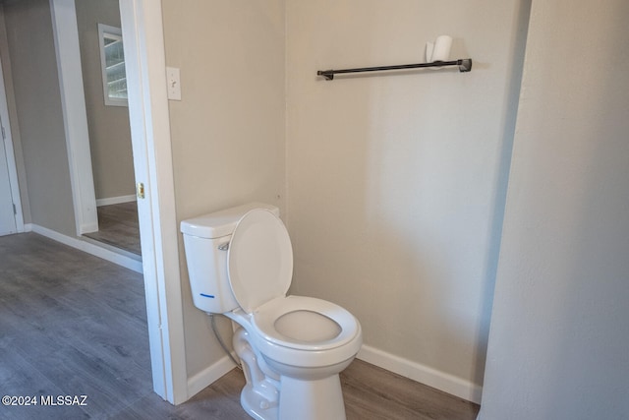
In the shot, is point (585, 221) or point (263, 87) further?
point (263, 87)

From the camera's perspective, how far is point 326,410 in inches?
55.0

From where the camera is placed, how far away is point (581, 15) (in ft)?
3.41

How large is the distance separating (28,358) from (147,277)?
95cm

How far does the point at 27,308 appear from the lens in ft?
7.86

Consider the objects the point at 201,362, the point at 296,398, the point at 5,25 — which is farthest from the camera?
the point at 5,25

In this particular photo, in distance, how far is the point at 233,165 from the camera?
5.68 ft

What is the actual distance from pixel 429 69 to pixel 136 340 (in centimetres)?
202

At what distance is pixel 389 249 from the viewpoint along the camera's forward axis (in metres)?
1.77

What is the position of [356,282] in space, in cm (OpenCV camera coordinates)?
(21, 37, 191)

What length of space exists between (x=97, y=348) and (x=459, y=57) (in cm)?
223

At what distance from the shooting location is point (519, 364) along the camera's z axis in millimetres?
1281

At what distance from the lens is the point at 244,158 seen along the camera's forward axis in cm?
178

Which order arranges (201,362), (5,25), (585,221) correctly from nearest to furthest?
(585,221), (201,362), (5,25)

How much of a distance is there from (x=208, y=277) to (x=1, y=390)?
1.12 metres

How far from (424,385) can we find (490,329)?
0.60 meters

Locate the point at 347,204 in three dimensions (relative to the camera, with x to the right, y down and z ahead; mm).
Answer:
(162, -29, 1856)

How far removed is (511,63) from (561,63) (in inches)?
11.8

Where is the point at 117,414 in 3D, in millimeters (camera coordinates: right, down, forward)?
(-810, 840, 1546)

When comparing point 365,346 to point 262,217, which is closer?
point 262,217

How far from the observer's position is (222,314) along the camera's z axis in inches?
62.6

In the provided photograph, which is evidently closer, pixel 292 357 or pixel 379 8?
pixel 292 357

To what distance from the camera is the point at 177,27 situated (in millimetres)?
1402
